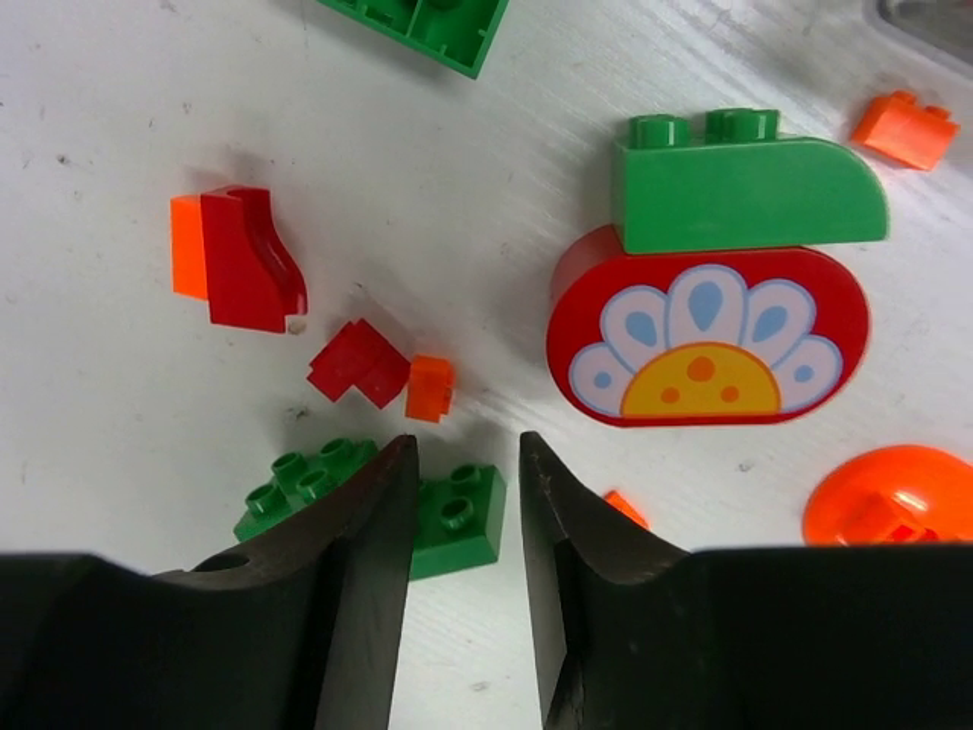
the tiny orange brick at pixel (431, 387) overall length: 1.7 centimetres.
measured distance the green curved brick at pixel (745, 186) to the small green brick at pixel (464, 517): 9.9 centimetres.
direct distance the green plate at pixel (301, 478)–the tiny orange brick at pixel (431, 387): 4.2 centimetres.
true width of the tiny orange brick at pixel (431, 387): 1.2 centimetres.
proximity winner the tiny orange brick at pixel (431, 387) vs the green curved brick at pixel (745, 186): The green curved brick.
